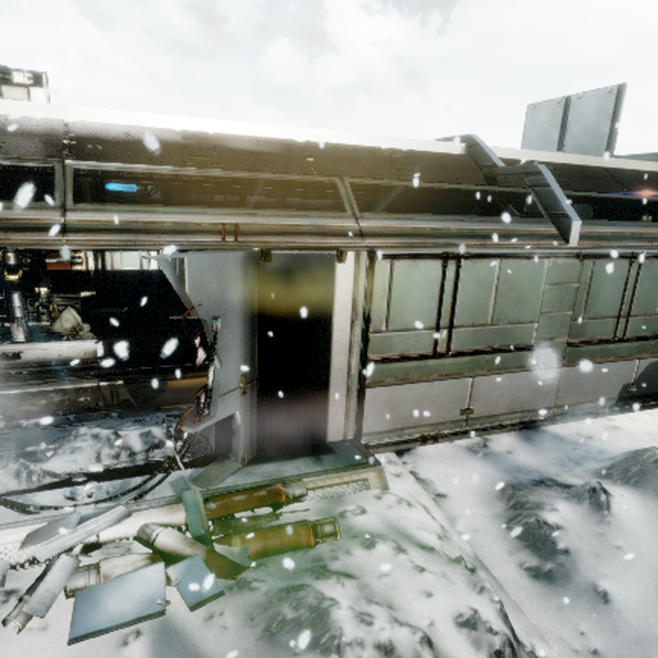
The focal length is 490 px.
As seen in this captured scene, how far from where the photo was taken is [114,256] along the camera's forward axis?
12693 mm

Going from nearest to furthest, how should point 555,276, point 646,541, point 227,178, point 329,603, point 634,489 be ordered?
point 329,603, point 646,541, point 634,489, point 555,276, point 227,178

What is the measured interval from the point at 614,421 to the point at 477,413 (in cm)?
296

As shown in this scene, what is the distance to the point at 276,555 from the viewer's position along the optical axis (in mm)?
4799

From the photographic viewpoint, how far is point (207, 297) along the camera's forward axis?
4996 mm

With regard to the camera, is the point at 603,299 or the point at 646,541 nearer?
the point at 646,541

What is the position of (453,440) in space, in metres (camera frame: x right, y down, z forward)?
(1.90, 1.74, 7.62)

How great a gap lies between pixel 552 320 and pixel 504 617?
16.0 feet

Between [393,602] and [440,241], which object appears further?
[440,241]

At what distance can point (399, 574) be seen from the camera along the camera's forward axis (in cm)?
447

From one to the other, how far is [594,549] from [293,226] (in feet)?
16.8

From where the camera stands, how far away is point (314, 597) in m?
3.99

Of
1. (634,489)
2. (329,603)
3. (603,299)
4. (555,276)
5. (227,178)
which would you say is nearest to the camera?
(329,603)

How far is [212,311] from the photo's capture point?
5094 mm

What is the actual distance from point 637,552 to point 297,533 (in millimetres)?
3729

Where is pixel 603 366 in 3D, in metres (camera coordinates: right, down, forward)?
(4.66, 0.65, 8.59)

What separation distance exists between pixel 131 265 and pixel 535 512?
11182mm

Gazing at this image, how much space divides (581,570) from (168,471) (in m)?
4.61

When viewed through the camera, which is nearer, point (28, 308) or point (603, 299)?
point (603, 299)

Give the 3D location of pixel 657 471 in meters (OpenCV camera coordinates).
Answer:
(4.12, 1.81, 6.35)

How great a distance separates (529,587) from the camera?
17.2 ft

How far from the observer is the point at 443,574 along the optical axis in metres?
4.48

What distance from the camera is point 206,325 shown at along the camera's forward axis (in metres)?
5.08
